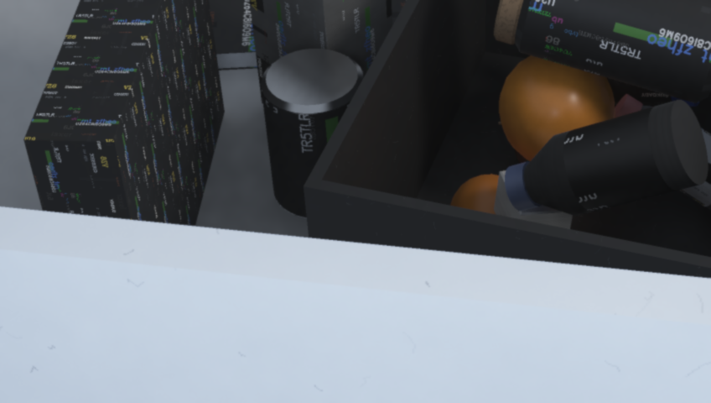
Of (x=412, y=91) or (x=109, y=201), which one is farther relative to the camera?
(x=412, y=91)

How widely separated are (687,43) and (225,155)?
0.390 meters

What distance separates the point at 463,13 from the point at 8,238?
695mm

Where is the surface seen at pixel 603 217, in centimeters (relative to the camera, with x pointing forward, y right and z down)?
(108.9, 18.3, 1.2)

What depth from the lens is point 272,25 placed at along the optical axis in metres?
1.136

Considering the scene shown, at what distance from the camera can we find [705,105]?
1178 mm

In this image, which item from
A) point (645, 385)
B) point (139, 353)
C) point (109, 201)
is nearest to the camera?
point (645, 385)

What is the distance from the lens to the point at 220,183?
3.753 feet

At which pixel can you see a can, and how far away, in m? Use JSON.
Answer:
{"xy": [303, 115], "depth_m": 1.035}

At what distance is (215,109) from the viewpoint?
1169 millimetres

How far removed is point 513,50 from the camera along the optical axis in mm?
1234

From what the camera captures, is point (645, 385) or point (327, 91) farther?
point (327, 91)

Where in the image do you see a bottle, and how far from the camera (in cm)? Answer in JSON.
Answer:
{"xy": [613, 162], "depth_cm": 89.8}

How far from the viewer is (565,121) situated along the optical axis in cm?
101.0

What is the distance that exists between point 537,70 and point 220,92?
0.947ft

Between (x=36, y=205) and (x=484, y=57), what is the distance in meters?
0.388

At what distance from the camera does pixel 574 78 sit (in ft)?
3.328

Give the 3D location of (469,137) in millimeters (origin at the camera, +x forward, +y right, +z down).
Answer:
(1164, 90, -51)

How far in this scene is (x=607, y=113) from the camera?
40.48 inches
